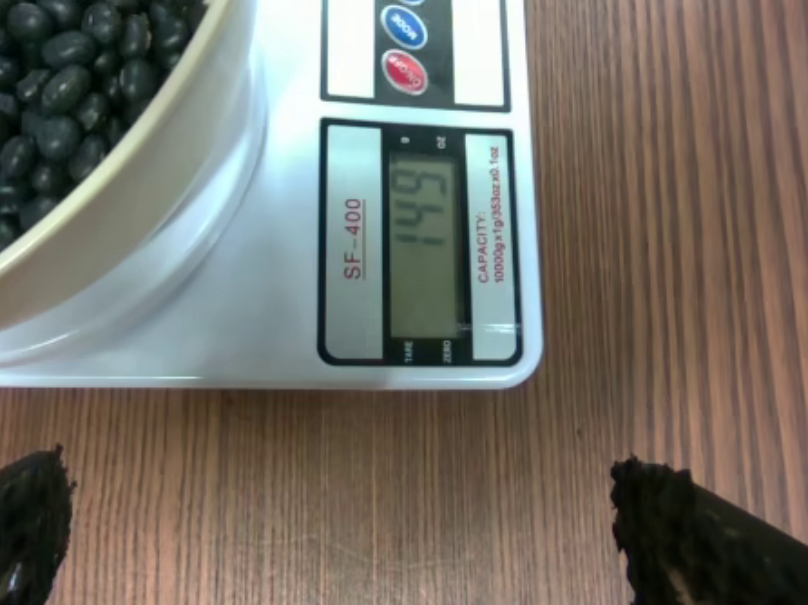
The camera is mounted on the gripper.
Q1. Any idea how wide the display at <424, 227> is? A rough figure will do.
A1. About 0.02 m.

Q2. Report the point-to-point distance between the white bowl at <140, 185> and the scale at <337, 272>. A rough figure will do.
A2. About 0.08 m.

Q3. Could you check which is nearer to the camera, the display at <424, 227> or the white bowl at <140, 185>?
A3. The white bowl.

